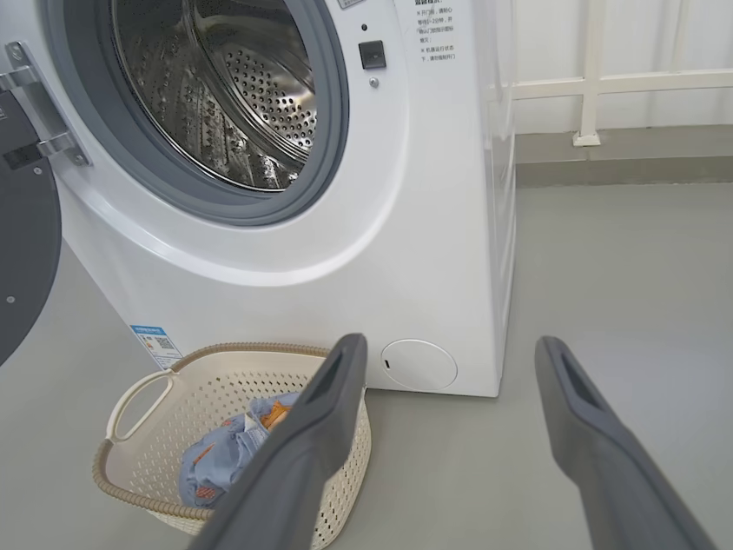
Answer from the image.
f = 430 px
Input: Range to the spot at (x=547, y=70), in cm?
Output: 107.0
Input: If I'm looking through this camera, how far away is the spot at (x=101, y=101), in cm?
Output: 51.7
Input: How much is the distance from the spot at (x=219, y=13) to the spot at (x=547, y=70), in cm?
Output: 79.4
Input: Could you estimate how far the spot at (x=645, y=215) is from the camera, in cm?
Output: 91.0
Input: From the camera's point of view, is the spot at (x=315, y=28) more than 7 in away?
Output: Yes
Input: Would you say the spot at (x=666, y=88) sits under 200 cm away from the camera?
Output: Yes
